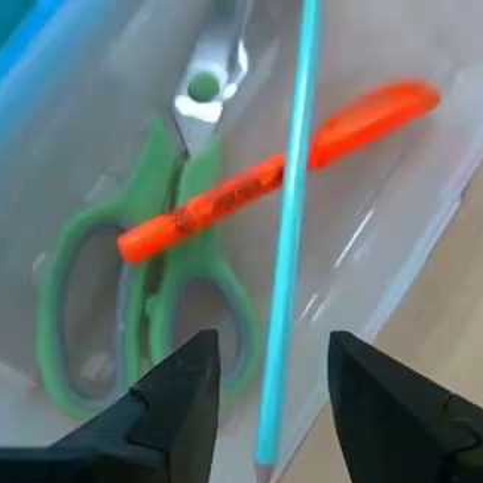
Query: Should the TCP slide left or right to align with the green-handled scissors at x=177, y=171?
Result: left
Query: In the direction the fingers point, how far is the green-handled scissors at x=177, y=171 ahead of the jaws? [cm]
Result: 7.7 cm
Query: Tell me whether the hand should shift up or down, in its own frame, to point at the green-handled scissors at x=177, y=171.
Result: up
